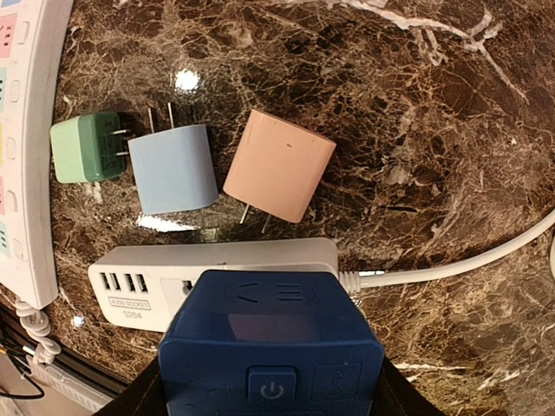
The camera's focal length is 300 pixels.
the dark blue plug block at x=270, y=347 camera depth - 2.6 inches
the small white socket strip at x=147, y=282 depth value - 6.3 inches
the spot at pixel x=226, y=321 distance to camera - 3.1 inches
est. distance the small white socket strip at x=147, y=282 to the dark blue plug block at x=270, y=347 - 4.7 inches
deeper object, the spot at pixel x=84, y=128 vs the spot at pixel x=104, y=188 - The spot at pixel x=104, y=188
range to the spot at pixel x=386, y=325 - 6.9 inches
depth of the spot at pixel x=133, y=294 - 6.6 inches
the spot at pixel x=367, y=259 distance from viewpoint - 6.5 inches
